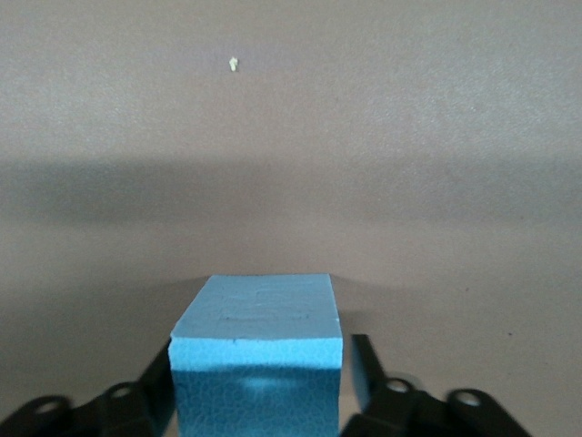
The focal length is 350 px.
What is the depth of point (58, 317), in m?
0.17
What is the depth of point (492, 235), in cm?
16.6
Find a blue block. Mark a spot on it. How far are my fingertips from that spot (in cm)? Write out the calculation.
Where the fingertips would meet: at (270, 348), depth ≈ 16.4 cm
Blue block: at (255, 346), depth ≈ 11.6 cm
Ahead = object depth − fingertip depth = 11.6 − 16.4 = -4.8 cm
Right of the fingertips ≈ -0.2 cm
Down from the fingertips ≈ -1.8 cm
Distance = √(ahead² + right² + down²) = √((-4.8)² + (-0.2)² + (-1.8)²) = 5.1 cm
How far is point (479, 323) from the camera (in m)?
0.17
